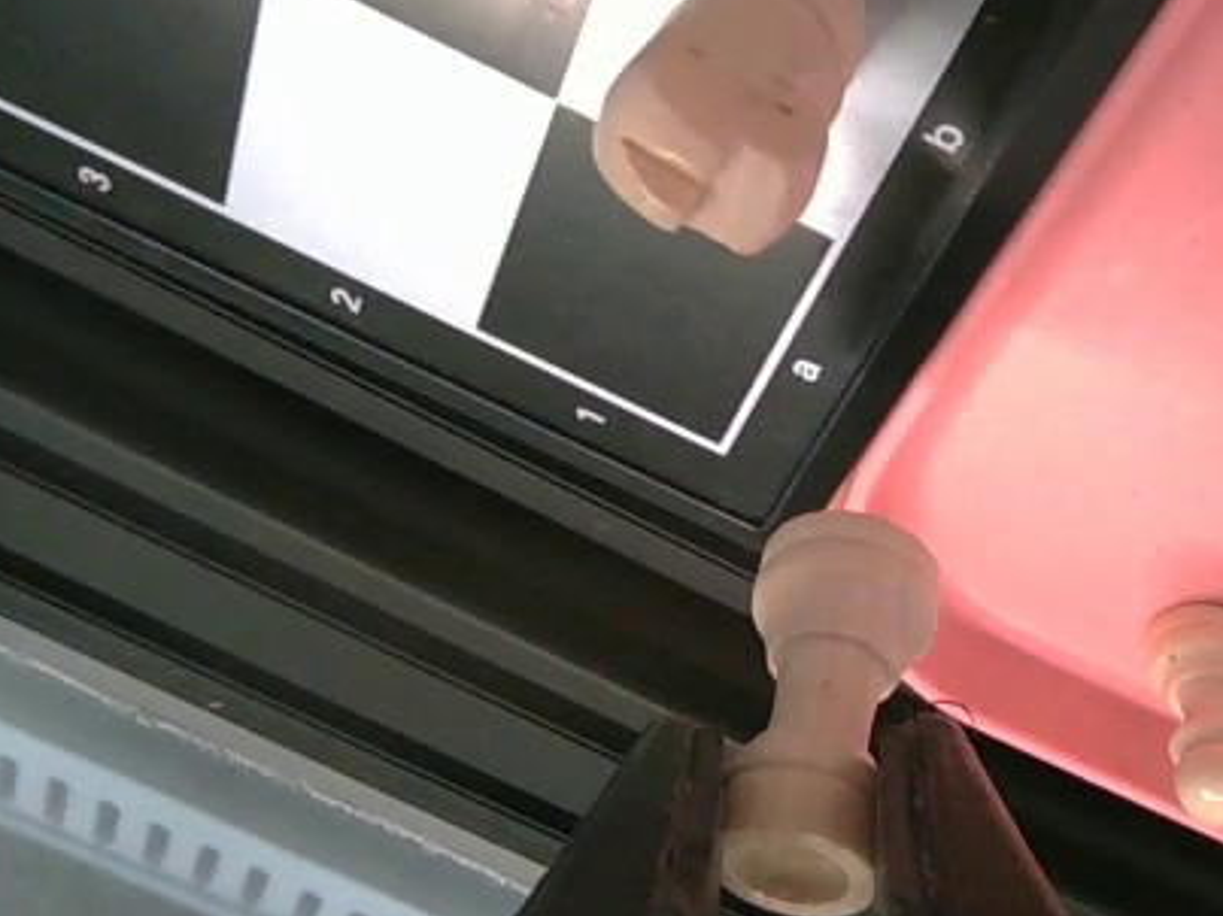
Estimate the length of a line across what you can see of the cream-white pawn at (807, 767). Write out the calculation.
Real span: about 3.4 cm
Edge pixels: (774, 909), (867, 516)
Span in pixels = sqrt((867 - 774)^2 + (909 - 516)^2) = 404 px
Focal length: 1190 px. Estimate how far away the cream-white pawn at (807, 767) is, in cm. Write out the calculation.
Depth = focal length * real span / span in pixels = 1190 * 3.4 / 404 = 10.0 cm
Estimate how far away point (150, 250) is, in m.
0.14
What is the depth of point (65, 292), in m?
0.18
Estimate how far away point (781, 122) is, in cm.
8.5
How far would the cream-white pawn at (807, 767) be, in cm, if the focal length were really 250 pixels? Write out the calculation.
Depth = focal length * real span / span in pixels = 250 * 3.4 / 404 = 2.1 cm
